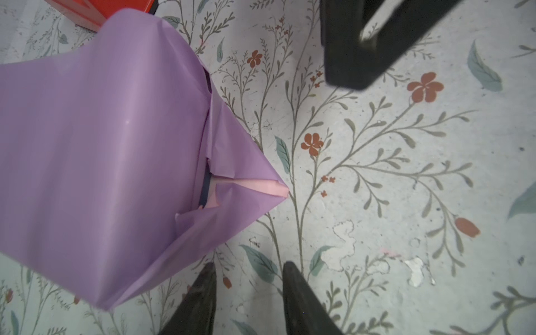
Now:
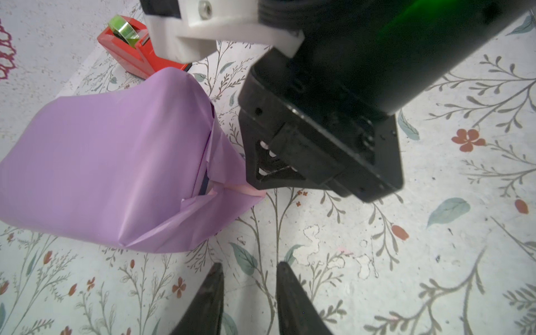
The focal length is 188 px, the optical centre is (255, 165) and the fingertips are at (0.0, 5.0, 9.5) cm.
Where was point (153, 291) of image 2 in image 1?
[161, 300]
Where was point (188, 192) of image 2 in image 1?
[185, 202]
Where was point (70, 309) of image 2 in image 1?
[79, 317]
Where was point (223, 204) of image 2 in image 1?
[232, 207]
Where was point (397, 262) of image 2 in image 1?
[463, 266]
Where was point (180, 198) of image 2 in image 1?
[173, 213]
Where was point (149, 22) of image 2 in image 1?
out of view
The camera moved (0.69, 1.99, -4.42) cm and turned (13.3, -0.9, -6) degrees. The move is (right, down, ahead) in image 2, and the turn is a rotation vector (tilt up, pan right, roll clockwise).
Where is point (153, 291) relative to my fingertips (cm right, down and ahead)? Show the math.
Match in image 1: (161, 300)
Lens distortion: small
With the camera's turn undone = (161, 300) rotated by (-13.3, 0.9, 6) degrees = (125, 365)
Disparity in y = 365 - 291 = 74 px
Pixels from centre = 365 - 165 = 200 px
Depth = (focal length · move down - pixels from centre · move ahead) / disparity = (188 · 1.99 - 200 · (-4.42)) / 74 = (374.12 - (-884)) / 74 = 1258.12 / 74 = 17.0 cm
Right of the camera ≈ -9.2 cm
Down from the camera ≈ 10.7 cm
From the fingertips = (right, down, depth) - fingertips = (-9.2, 10.7, 17.0) - (0.0, 5.0, 9.5) = (-9.2, 5.7, 7.5) cm
Between the fingers? no
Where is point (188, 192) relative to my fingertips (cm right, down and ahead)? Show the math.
Match in image 1: (185, 202)
Lens distortion: small
With the camera's turn undone = (185, 202) rotated by (-13.3, 0.9, 6) degrees = (177, 242)
Disparity in y = 242 - 192 = 50 px
Pixels from centre = 242 - 165 = 77 px
Depth = (focal length · move down - pixels from centre · move ahead) / disparity = (188 · 1.99 - 77 · (-4.42)) / 50 = (374.12 - (-340.34)) / 50 = 714.46 / 50 = 14.3 cm
Right of the camera ≈ -5.0 cm
Down from the camera ≈ 1.9 cm
From the fingertips = (right, down, depth) - fingertips = (-5.0, 1.9, 14.3) - (0.0, 5.0, 9.5) = (-5.0, -3.1, 4.8) cm
Between the fingers? no
